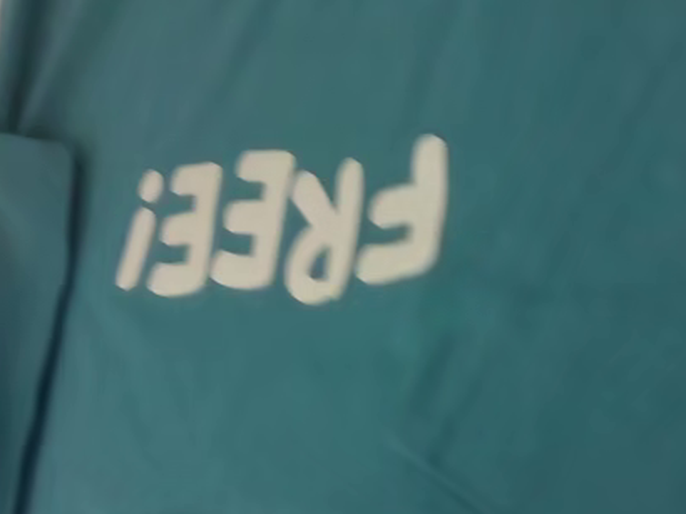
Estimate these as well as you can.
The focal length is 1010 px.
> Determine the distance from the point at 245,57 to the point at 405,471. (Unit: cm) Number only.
19.8
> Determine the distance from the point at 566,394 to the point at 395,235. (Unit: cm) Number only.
8.9
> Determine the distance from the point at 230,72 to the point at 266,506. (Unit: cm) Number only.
18.4
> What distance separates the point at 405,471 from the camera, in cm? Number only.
31.0
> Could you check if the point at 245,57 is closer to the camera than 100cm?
yes
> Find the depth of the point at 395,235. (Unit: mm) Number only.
339
